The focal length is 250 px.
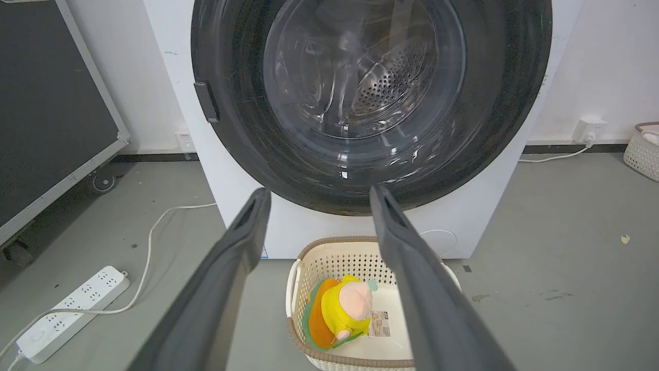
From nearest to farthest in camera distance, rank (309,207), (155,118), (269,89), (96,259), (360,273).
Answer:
(269,89) < (309,207) < (360,273) < (96,259) < (155,118)

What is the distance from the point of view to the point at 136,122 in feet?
3.448

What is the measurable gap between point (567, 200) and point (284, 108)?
38.71 inches

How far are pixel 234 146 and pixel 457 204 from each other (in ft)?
1.483

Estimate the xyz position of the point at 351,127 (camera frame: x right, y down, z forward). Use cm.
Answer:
(4.8, -10.1, 47.4)

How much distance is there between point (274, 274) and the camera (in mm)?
661

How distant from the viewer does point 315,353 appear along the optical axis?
0.378 m

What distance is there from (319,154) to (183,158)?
3.105 feet

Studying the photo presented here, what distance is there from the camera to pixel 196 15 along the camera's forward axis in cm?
31.8

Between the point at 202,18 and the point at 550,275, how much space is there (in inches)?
35.86

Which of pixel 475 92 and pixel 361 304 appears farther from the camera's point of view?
pixel 361 304

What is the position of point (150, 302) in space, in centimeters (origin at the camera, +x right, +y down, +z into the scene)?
(-44.5, 30.9, 62.3)

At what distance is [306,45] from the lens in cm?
38.2

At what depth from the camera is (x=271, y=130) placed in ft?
1.410

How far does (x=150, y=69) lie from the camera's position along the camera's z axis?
90.4cm

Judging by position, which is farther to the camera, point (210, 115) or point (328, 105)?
point (328, 105)

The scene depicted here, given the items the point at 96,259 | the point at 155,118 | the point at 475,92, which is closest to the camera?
the point at 475,92

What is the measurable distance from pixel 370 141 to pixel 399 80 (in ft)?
0.397

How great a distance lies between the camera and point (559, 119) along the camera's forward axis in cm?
93.9

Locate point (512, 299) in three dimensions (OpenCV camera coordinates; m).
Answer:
(0.442, 0.279, 0.574)

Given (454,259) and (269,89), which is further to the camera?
(454,259)

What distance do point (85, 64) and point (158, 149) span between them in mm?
410

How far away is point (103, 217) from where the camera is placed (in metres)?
0.901
